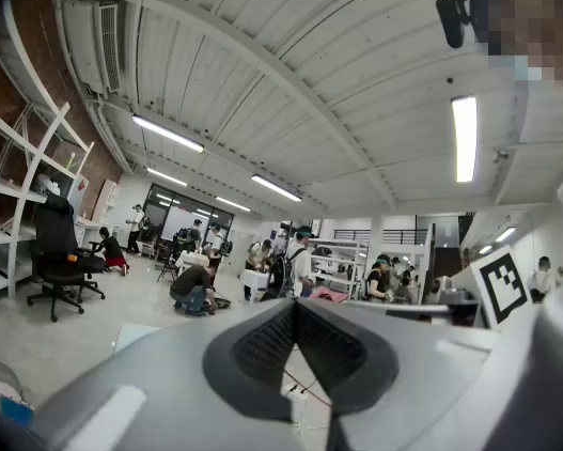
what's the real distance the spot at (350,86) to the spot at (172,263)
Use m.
4.578m.

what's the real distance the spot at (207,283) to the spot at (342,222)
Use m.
6.138m.

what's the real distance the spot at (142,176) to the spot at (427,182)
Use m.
7.644m.

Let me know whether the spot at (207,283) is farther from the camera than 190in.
Nope.

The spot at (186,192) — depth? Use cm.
510.0cm.

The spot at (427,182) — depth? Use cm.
209.2cm.

